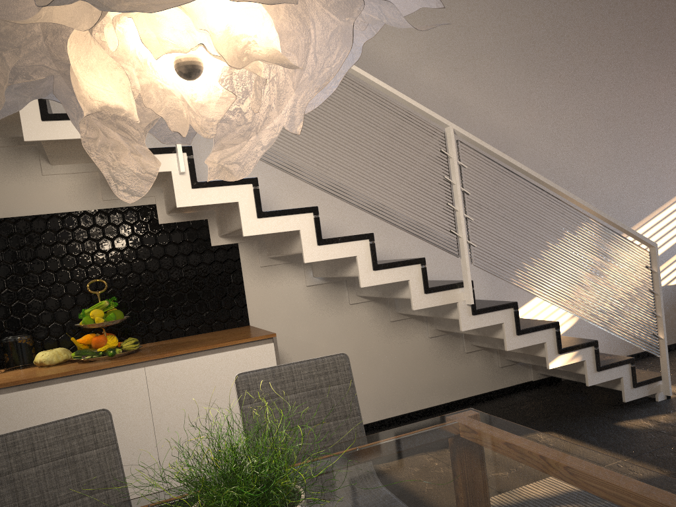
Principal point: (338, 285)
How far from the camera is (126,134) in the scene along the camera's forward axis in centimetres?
128

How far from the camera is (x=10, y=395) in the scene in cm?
272

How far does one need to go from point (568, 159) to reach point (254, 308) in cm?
286

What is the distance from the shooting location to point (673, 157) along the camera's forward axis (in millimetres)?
5218

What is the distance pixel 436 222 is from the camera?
3195mm

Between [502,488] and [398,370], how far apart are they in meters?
2.86

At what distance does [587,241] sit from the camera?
360 cm

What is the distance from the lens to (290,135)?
113 inches

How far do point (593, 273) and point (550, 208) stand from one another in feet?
1.70

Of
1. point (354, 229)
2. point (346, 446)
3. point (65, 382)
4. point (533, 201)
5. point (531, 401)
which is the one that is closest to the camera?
point (346, 446)

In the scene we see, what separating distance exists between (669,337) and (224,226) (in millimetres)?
4110

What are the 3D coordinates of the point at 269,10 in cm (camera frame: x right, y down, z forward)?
(-13, -52, 110)

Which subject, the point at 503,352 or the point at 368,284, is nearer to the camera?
the point at 368,284

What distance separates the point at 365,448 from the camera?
171 centimetres

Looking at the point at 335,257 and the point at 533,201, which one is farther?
the point at 533,201

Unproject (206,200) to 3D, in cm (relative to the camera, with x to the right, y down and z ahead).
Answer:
(-62, -41, 278)

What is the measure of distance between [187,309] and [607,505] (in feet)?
9.35

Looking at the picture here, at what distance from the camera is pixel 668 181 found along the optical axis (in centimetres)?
520

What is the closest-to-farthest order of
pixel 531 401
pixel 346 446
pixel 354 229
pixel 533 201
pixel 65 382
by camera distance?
pixel 346 446
pixel 65 382
pixel 533 201
pixel 354 229
pixel 531 401

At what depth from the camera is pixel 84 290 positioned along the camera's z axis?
3386 mm

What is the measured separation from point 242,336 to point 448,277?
176 centimetres

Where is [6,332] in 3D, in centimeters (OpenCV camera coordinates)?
(-184, 26, 324)
